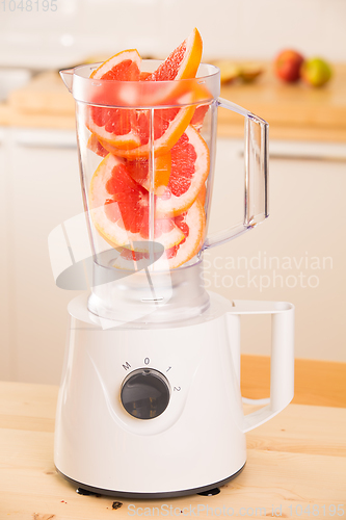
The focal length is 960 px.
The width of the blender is 7.9 in.
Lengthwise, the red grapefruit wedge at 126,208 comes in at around 3.5 in.
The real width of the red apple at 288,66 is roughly 2.7 in.
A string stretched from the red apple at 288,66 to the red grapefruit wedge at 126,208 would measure 50.0 in.
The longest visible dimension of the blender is 14.9 in.
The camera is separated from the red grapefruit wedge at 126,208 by 32.8 in.
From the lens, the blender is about 32.6 in away.
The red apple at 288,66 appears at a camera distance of 79.4 in.
